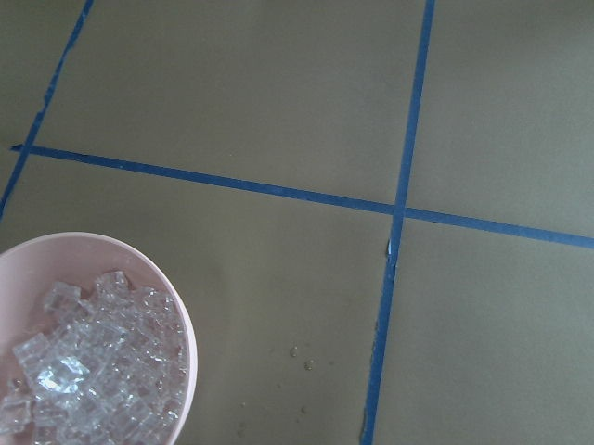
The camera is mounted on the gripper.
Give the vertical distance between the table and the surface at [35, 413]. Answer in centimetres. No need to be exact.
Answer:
5 centimetres
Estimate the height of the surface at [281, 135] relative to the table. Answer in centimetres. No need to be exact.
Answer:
0 centimetres
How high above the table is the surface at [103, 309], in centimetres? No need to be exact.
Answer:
4 centimetres
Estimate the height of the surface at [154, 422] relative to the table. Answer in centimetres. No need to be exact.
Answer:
5 centimetres
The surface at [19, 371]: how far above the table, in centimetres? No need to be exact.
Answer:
4 centimetres
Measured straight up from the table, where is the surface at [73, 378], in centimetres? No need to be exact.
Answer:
6 centimetres
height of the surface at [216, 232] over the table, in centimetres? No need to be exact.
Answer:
0 centimetres
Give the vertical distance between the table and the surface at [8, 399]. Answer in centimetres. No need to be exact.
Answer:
4 centimetres
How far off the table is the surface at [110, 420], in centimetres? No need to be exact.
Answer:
5 centimetres
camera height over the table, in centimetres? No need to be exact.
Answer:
40 centimetres
